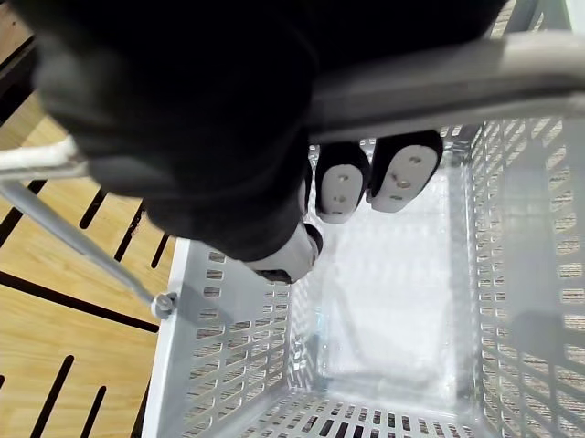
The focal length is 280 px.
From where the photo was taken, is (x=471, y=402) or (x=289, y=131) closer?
(x=289, y=131)

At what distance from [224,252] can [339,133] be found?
46mm

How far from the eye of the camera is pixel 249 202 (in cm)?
6.1

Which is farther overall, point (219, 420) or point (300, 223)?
point (219, 420)

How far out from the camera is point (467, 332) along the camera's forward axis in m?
0.288

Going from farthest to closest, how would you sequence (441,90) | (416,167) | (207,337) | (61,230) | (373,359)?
(373,359), (207,337), (61,230), (416,167), (441,90)

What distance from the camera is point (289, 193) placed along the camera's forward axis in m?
0.064

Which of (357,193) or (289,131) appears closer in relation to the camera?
(289,131)

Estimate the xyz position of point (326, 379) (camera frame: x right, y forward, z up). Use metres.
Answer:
(0.048, 0.321, -0.173)

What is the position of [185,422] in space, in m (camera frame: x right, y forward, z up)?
(-0.073, 0.201, -0.140)

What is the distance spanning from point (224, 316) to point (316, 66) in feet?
0.731

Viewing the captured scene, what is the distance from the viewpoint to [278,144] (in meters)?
0.053

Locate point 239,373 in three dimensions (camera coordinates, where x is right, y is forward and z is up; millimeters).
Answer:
(-42, 259, -135)

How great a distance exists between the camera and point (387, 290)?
32.1 centimetres

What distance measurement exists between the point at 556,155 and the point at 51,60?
0.745ft

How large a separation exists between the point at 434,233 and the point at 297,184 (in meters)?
0.302

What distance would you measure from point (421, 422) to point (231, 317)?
0.204 m

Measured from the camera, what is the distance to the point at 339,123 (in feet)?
0.202

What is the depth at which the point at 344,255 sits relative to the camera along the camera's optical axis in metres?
0.342

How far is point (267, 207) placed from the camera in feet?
0.209

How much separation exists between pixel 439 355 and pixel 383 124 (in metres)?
0.313

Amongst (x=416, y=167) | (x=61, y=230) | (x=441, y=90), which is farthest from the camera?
(x=61, y=230)

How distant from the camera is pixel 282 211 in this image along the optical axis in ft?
0.222
